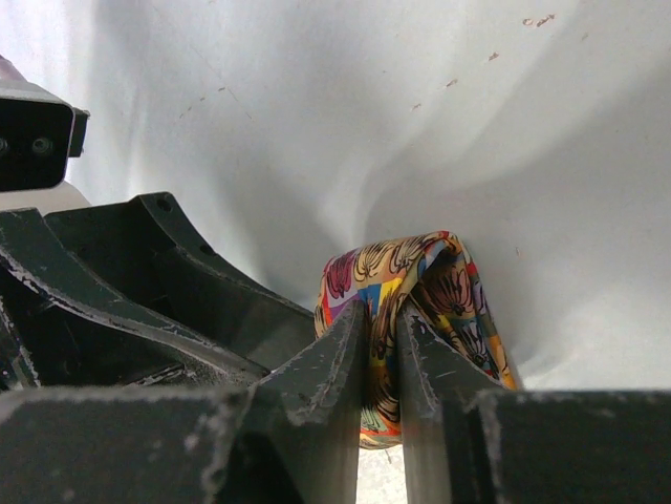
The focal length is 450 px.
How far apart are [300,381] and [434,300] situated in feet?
0.251

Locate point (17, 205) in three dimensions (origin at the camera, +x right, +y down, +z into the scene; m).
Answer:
(-0.139, -0.020, 0.211)

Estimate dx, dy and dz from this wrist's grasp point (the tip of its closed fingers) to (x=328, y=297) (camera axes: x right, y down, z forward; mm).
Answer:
(-16, -2, 13)

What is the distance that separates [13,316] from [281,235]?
0.351ft

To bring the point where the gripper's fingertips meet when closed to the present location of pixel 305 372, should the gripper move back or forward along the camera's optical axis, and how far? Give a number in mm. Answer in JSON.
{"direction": "back", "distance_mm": 61}

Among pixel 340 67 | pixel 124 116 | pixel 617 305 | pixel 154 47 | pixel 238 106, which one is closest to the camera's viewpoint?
pixel 617 305

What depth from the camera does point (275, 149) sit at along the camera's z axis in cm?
20.8

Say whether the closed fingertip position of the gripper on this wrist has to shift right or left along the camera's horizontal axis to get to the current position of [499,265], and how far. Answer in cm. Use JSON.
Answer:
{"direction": "right", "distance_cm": 3.9}

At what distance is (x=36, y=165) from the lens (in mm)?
216

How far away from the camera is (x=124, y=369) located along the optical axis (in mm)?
171

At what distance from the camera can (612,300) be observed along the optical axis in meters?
0.119

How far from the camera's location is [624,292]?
0.382 ft

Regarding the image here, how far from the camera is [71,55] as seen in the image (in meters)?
0.346

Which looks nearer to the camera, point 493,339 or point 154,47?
point 493,339

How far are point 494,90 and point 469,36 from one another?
0.058 feet

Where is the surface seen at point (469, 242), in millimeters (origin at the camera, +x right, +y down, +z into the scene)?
(45, -3, 148)

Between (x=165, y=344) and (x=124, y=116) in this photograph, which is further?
(x=124, y=116)

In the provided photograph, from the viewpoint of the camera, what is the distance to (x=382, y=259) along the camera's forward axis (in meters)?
0.143

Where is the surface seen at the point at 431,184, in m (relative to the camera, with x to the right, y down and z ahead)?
(0.033, -0.023, 0.152)

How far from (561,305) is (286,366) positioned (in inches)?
3.43

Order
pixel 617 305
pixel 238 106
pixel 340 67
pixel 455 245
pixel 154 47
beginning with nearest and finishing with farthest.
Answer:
pixel 617 305 < pixel 455 245 < pixel 340 67 < pixel 238 106 < pixel 154 47

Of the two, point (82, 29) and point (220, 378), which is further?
point (82, 29)

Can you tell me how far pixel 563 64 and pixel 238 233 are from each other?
7.19 inches

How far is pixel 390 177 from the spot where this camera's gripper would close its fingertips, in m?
0.048

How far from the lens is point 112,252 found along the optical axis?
21.3 centimetres

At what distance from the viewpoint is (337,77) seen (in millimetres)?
169
